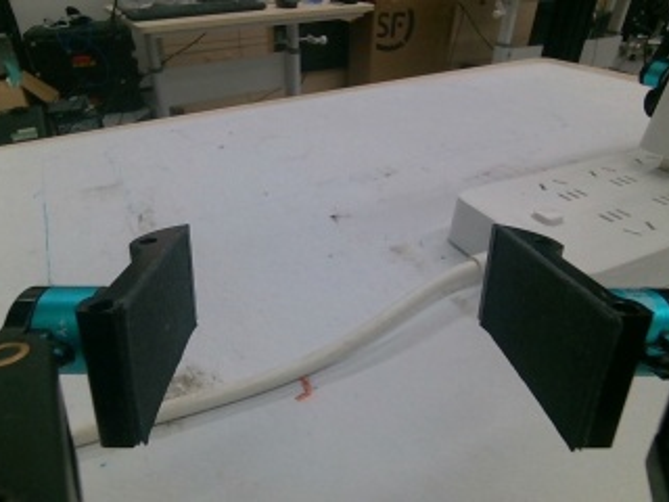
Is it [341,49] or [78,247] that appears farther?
[341,49]

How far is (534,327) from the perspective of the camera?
0.305 feet

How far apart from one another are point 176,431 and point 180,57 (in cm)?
232.0

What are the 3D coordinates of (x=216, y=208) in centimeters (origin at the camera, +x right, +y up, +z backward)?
(-8.1, 2.9, -30.6)

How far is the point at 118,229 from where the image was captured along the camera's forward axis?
282mm

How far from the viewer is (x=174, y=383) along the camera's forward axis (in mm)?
185

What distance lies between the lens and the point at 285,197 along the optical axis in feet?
1.05

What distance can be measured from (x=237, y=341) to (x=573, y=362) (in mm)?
152

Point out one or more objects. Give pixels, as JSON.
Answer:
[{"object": "cable", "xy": [327, 356]}]

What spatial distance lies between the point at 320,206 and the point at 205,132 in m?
0.18

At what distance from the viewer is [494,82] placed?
0.57 metres

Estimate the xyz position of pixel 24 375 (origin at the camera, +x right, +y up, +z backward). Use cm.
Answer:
(-4.3, -1.7, -6.0)

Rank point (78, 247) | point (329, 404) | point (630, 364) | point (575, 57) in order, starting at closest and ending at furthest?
point (630, 364) → point (329, 404) → point (78, 247) → point (575, 57)

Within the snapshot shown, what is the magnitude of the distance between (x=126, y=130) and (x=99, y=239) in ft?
0.65

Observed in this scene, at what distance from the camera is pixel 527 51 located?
7.747ft

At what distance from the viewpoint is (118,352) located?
0.232 feet

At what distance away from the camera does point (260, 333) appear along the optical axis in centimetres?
21.1

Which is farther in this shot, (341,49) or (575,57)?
(341,49)
